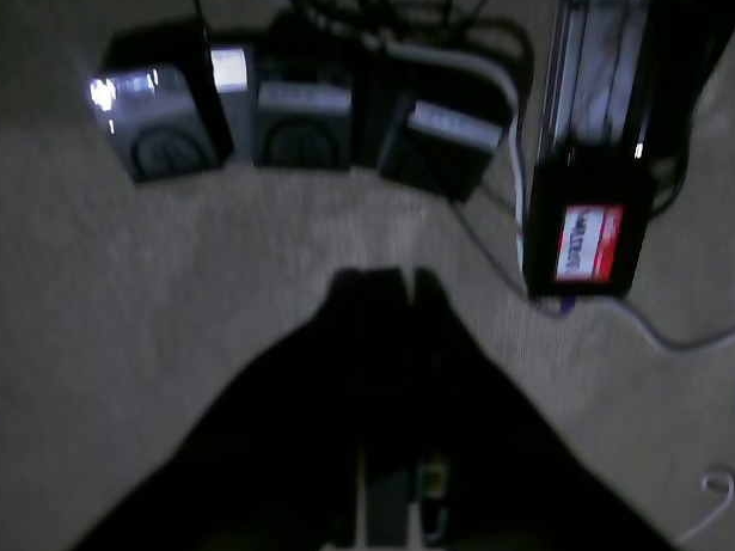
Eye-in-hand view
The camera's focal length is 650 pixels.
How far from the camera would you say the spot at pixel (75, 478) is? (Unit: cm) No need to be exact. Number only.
71
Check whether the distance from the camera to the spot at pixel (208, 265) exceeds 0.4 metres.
Yes
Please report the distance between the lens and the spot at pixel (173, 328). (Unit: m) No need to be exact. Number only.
0.60
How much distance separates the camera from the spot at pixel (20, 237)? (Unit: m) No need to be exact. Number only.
0.54
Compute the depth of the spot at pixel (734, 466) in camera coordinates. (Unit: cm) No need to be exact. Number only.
75
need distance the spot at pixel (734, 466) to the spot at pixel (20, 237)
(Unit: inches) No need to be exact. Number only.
31
